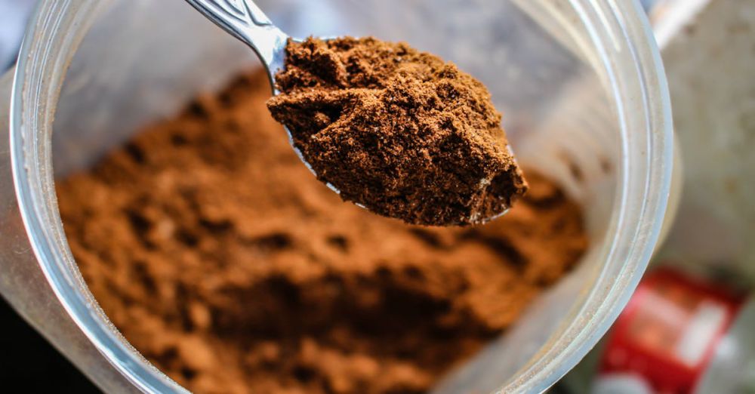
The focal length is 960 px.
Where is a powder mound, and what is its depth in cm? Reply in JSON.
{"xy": [396, 130], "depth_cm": 16.7}
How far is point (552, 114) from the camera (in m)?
0.24
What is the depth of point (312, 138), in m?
0.17
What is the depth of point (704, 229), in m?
0.25
